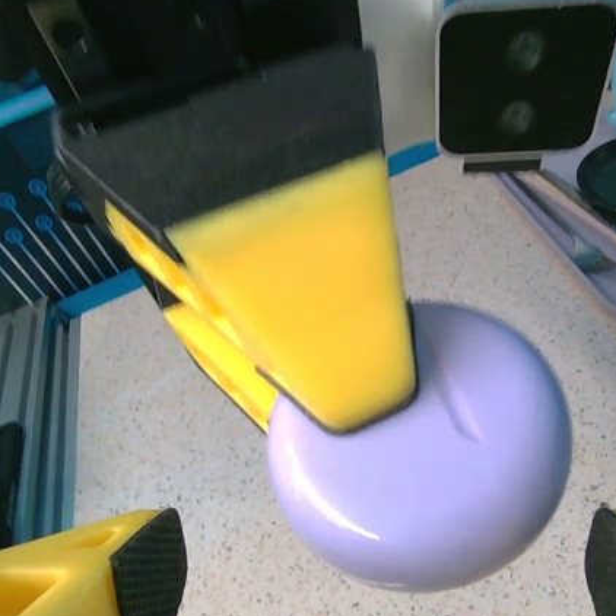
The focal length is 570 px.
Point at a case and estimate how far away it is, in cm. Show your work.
Pixel: (447, 454)
Opposite edges: (307, 540), (549, 369)
Apparent span = √((549 − 307)² + (540 − 369)²) = 296 px
Physical span ≈ 4.6 cm
Distance from the camera = focal length × physical span ÷ apparent span = 570 × 4.6 ÷ 296 = 8.9 cm
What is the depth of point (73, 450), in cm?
50.3
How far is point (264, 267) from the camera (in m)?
0.082
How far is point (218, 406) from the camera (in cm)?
49.6
